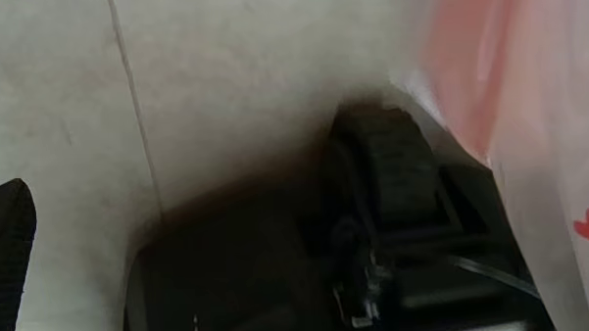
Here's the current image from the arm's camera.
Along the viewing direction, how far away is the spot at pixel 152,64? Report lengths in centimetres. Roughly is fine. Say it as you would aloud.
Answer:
Fifty-two centimetres.
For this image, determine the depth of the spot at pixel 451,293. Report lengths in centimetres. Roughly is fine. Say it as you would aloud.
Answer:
Forty-six centimetres.
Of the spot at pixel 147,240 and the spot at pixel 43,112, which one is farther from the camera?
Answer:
The spot at pixel 147,240.
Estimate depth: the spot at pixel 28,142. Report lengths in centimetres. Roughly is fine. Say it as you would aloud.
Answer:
Fifty-five centimetres.
